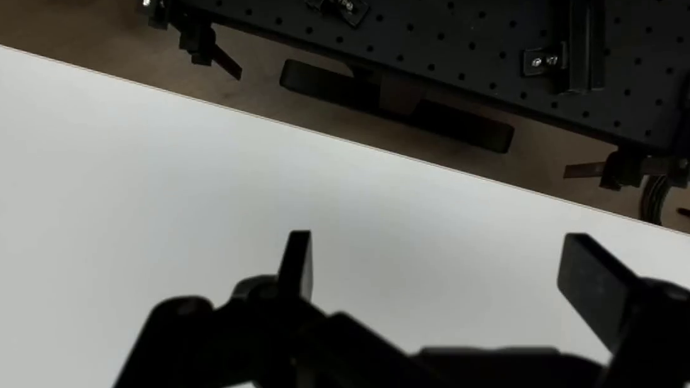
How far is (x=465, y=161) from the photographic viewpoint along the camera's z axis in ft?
4.247

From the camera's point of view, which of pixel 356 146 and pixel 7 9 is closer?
pixel 356 146

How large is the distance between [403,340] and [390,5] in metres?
0.342

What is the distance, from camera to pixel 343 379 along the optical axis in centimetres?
8.4

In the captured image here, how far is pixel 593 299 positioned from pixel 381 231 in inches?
13.33

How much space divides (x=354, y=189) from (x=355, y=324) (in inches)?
14.93

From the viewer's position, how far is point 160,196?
1.592ft

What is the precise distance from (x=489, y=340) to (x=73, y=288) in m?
0.440

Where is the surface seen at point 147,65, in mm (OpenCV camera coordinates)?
(-571, -373, 1344)

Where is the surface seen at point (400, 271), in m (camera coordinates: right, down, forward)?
(0.057, 0.080, 0.474)

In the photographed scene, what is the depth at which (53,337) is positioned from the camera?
49.8cm

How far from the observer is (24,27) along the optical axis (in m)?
1.358

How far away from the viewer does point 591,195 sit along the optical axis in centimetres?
128.5

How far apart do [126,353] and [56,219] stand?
0.161 metres

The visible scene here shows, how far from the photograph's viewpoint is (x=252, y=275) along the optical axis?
1.584ft

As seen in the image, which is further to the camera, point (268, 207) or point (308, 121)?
point (308, 121)

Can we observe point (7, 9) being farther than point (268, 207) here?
Yes

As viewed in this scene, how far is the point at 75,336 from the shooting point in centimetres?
49.7

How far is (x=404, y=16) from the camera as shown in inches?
18.27

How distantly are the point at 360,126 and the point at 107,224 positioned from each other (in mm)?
897

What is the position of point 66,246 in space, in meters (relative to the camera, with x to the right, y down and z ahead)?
(-0.294, 0.055, 0.493)
